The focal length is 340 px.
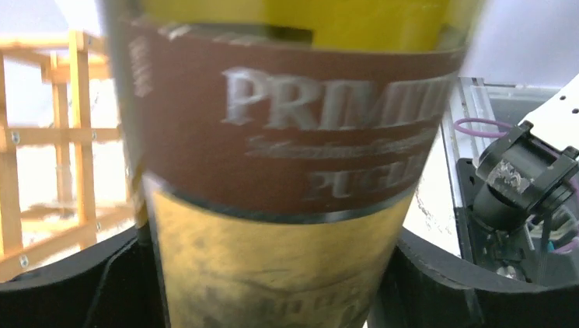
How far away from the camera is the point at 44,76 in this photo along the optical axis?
0.46 metres

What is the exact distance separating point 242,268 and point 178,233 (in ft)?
0.05

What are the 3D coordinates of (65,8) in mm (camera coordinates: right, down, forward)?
(-455, -317, 675)

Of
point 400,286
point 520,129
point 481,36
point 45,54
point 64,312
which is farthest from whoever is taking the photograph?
point 481,36

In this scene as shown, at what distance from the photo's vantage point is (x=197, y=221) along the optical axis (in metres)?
0.07

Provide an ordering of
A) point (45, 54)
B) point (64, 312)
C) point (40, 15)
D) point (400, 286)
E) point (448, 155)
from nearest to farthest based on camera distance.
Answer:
point (64, 312) < point (400, 286) < point (45, 54) < point (448, 155) < point (40, 15)

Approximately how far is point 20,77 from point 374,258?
745 millimetres

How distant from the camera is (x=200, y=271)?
0.08 meters

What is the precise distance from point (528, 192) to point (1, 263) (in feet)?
1.58

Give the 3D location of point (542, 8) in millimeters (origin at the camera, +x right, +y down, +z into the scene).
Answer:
(402, -246, 540)

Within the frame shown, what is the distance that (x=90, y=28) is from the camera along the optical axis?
2.308ft

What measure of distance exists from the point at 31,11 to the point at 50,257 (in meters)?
0.54

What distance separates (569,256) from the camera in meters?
0.42

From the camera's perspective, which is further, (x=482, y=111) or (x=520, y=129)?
(x=482, y=111)

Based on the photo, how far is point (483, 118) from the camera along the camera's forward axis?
23.04 inches

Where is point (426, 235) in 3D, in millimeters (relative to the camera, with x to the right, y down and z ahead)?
(182, 95, 447)

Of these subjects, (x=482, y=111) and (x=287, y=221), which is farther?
(x=482, y=111)

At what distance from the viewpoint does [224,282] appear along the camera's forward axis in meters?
0.08

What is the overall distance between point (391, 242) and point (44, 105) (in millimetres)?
778

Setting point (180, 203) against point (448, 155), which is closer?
point (180, 203)

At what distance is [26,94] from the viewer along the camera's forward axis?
0.61m

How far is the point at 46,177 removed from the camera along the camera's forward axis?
1.545 feet
